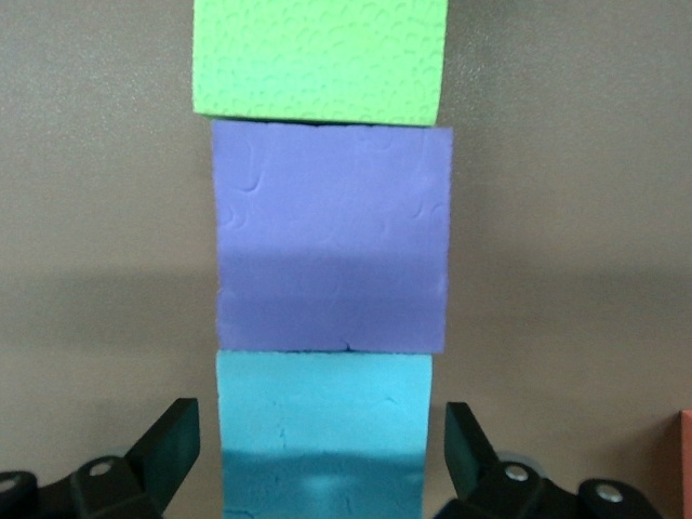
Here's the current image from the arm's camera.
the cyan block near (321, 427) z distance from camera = 4.7 inches
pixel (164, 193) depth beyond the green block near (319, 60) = 2.3 inches
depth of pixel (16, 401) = 7.1 inches
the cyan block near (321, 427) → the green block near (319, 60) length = 3.9 inches
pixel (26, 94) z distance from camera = 6.2 inches
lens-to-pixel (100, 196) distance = 6.4 inches
